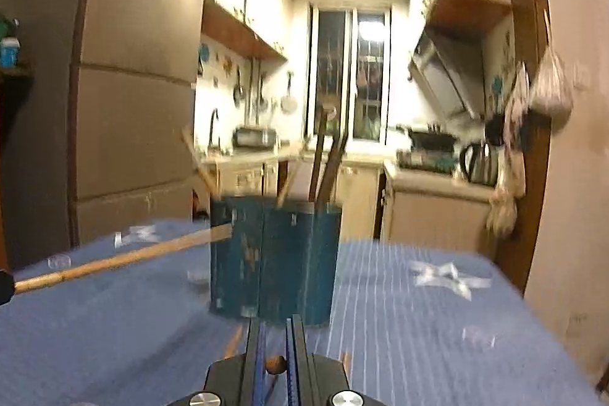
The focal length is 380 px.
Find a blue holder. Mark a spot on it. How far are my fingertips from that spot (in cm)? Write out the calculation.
Where the fingertips would meet: pixel (275, 333), depth ≈ 12.9 cm
Blue holder: pixel (272, 270), depth ≈ 40.7 cm
Forward = object depth - fingertip depth = 40.7 - 12.9 = 27.8 cm
Right of the fingertips ≈ 0.0 cm
Down from the fingertips ≈ 1.0 cm
Distance = √(forward² + right² + down²) = √(27.8² + 0.0² + 1.0²) = 27.8 cm
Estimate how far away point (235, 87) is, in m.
3.19
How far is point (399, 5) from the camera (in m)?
3.01
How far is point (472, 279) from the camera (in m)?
0.59
